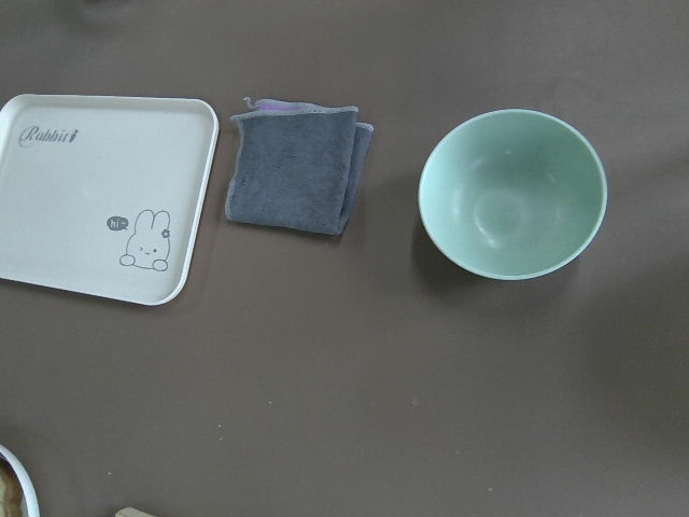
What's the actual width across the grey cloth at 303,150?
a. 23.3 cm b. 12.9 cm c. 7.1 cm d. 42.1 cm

b

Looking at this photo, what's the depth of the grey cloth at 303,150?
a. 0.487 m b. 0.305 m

a

